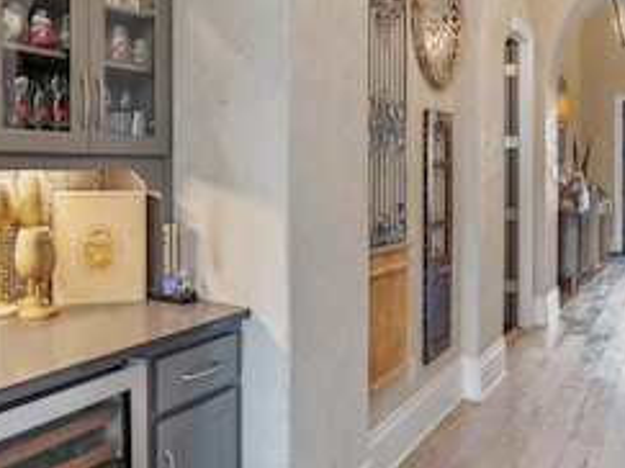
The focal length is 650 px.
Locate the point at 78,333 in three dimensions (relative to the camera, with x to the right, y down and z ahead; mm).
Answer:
(-628, 258, 1670)

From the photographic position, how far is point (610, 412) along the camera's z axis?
379 cm

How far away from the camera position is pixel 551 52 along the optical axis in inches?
233

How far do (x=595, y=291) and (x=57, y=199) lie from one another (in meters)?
6.69

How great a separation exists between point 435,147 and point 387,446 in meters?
1.54

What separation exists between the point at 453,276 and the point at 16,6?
293cm

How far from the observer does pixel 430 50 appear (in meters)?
3.39

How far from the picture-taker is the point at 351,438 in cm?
239

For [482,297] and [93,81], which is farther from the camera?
[482,297]

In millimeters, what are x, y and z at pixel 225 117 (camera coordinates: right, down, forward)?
(-286, -373, 2004)

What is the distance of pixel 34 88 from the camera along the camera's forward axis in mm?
1631

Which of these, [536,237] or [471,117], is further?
[536,237]

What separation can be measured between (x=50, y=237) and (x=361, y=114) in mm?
1164

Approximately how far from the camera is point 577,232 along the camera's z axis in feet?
24.3

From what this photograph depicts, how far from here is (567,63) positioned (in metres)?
9.98

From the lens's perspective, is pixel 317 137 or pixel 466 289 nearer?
pixel 317 137

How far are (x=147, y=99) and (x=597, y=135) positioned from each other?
991cm

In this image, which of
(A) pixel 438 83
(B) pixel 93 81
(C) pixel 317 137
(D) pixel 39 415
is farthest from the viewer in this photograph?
(A) pixel 438 83

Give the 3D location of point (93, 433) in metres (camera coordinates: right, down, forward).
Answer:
(-0.55, 0.49, 1.57)

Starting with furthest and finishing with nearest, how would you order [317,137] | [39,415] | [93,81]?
[317,137], [93,81], [39,415]

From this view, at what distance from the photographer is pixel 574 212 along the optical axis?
7.25m

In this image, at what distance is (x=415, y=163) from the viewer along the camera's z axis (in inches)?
130

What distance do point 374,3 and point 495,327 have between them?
7.60 feet
